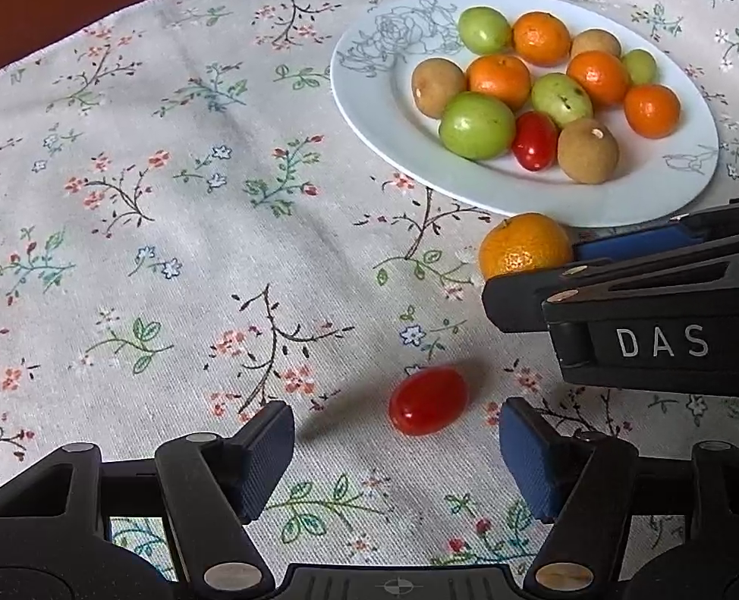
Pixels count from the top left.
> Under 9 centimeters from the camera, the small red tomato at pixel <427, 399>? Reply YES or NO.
NO
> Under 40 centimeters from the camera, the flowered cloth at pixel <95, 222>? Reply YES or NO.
YES
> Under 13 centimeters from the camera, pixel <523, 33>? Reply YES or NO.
NO
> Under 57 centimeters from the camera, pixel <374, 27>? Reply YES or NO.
YES
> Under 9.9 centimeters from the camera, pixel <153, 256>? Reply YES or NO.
NO
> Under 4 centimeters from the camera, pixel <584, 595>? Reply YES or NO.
NO
